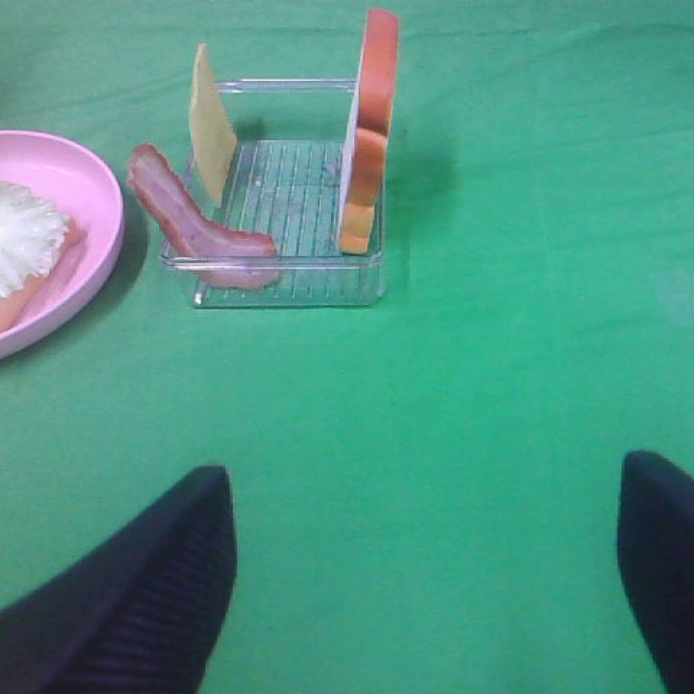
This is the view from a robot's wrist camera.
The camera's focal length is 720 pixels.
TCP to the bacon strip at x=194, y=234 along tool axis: 33.9 centimetres
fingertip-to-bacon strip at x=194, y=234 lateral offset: left: 13.1 centimetres
